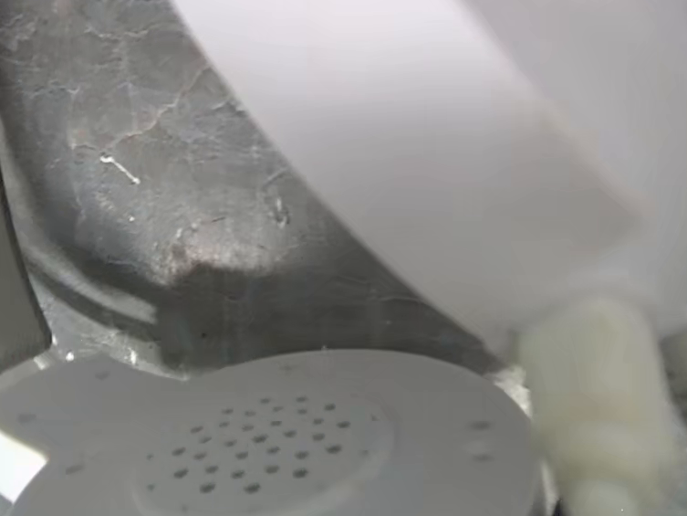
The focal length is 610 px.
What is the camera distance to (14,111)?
0.183 metres

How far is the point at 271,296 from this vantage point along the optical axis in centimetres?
17.3

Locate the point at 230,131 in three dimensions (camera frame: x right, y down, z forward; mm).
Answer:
(-31, -32, 161)

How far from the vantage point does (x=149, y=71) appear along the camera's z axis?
0.163 metres

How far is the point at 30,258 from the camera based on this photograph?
0.200 metres

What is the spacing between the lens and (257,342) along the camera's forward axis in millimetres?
179

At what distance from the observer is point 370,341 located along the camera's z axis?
0.548ft

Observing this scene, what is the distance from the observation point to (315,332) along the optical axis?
172 millimetres

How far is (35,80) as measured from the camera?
0.579ft

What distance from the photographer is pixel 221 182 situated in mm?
167
